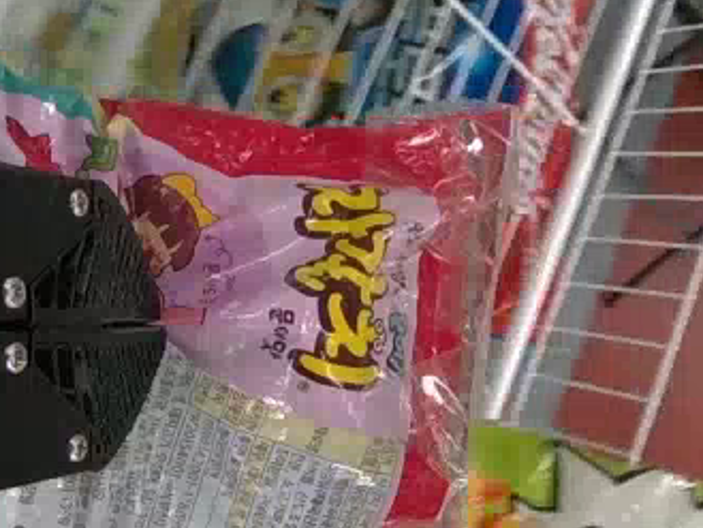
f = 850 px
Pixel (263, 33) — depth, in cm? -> 51.8 cm
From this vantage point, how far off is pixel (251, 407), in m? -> 0.163 m
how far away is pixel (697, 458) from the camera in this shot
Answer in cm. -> 237.8 cm
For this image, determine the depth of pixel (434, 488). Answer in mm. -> 166 mm
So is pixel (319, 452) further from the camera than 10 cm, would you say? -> yes
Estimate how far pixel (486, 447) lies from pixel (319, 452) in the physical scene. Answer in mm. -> 198 mm
